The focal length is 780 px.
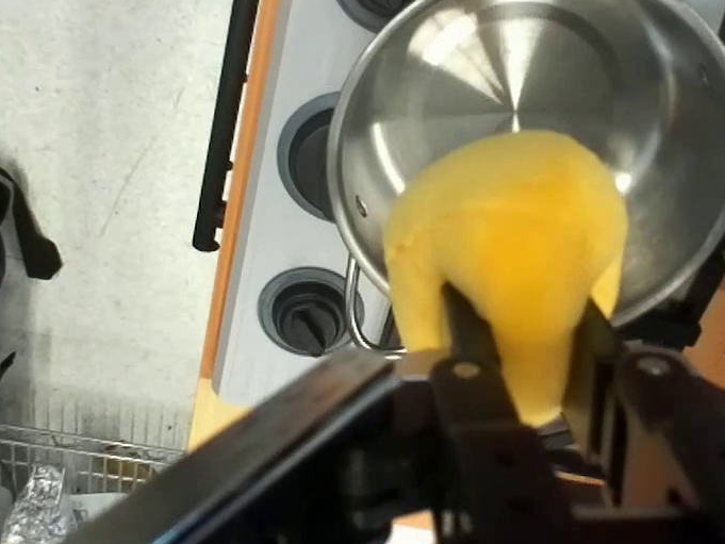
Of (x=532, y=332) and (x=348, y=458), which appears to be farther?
(x=532, y=332)

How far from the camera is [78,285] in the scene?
1.219 m

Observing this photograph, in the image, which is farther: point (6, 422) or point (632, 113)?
point (6, 422)

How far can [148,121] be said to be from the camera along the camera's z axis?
3.503ft

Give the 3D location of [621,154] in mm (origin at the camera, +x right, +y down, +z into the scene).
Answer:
(87, -39, 257)

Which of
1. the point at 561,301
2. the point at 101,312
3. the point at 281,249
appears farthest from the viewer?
the point at 101,312

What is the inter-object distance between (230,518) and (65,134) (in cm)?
108.1

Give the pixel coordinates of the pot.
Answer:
[668,130]

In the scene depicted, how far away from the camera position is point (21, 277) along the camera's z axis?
1206 mm

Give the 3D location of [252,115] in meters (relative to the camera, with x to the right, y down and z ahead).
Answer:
(-0.045, -0.065, 0.323)

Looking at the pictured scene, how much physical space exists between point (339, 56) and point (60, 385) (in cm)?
116.1

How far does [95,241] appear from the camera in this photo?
1.176 m

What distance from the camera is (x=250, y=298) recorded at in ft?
1.155

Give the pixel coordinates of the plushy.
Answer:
[512, 205]

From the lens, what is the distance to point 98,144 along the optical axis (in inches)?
42.86

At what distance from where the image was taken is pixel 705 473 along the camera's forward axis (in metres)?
0.095

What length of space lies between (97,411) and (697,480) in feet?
4.476

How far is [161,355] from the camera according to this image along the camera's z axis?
128.6 centimetres

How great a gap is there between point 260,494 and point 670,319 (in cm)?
28.0
